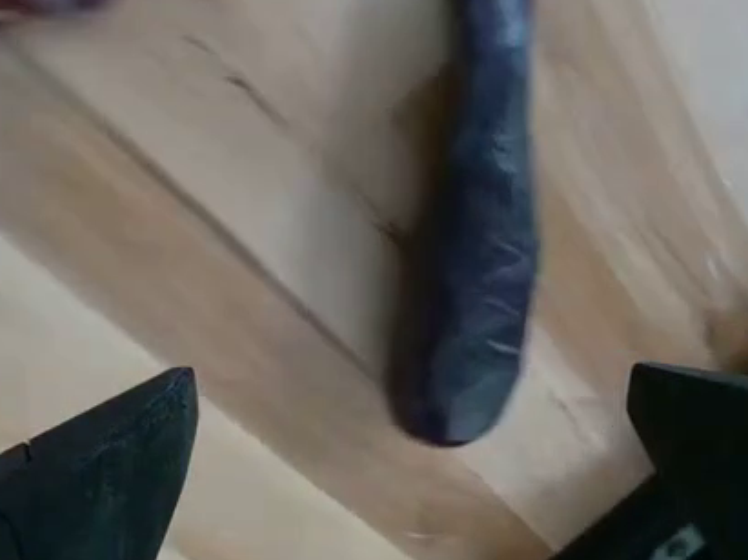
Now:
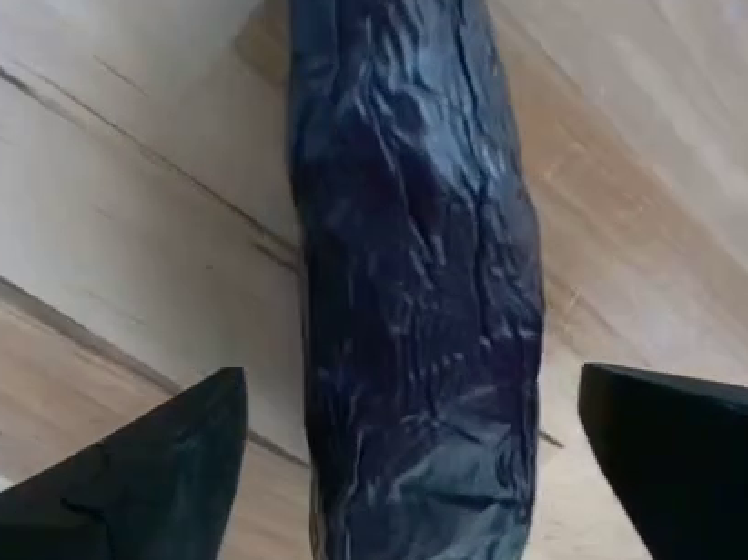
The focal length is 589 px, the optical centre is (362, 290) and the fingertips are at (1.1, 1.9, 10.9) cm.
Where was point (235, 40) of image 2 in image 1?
[388, 110]
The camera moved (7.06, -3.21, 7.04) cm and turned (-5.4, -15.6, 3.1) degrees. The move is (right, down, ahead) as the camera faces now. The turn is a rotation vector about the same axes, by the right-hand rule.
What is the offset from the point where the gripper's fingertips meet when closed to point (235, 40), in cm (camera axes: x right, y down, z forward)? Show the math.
In image 1: (388, 110)
Lens distortion: small
With the camera's turn undone = (388, 110) rotated by (5.4, 15.6, -3.1) degrees = (546, 30)
Disparity in x = 546 - 235 = 311 px
Pixels from centre = 546 - 362 = 184 px
Depth = (focal length × move right - pixels from centre × move ahead) / disparity = (589 × 7.06 - 184 × 7.04) / 311 = (4158.34 - 1295.36) / 311 = 2862.98 / 311 = 9.2 cm
Right of the camera = (x - centre x) × depth / focal length = (235 - 362) × 9.2 / 589 = -2.0 cm
Down from the camera = (y - centre y) × depth / focal length = (40 - 290) × 9.2 / 589 = -3.9 cm
Offset = (right, down, depth) - fingertips = (-2.0, -3.9, 9.2) - (1.1, 1.9, 10.9) = (-3.1, -5.8, -1.7) cm
Between the fingers? no
